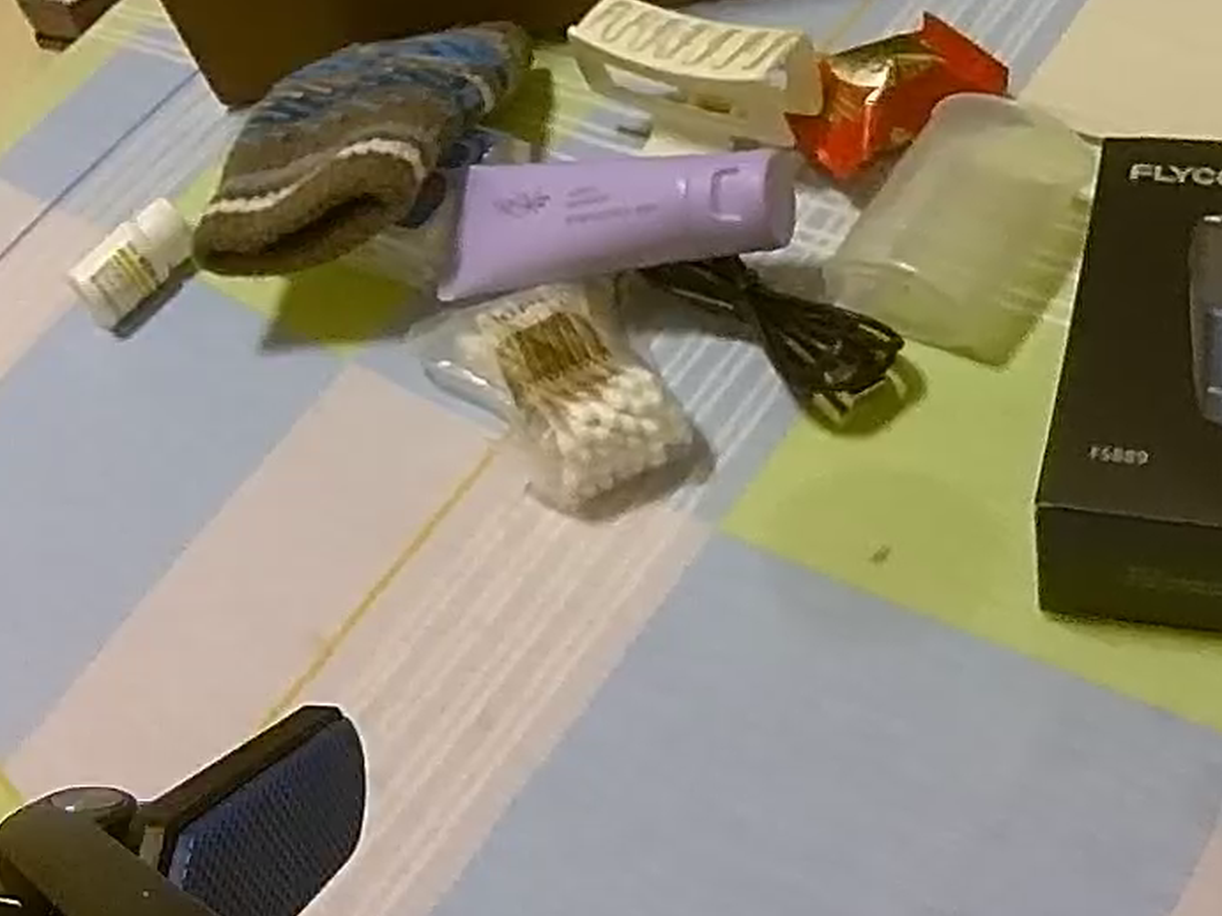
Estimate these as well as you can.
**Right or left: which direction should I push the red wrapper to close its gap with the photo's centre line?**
Left

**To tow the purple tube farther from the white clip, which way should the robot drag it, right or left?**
Left

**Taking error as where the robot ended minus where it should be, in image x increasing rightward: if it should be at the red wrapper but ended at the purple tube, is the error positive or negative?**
Negative

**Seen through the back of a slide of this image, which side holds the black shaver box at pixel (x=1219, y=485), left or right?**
Left

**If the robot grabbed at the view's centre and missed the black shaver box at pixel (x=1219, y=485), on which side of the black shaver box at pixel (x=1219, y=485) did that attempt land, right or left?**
Left

